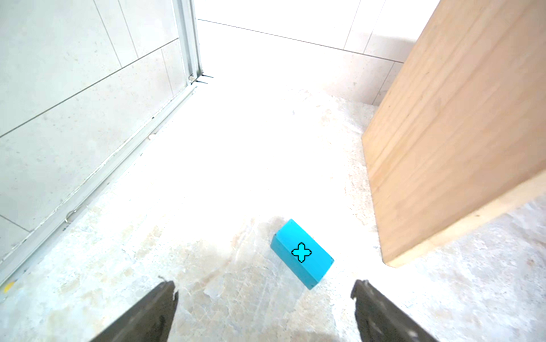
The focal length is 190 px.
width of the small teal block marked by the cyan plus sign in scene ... 0.03 m.
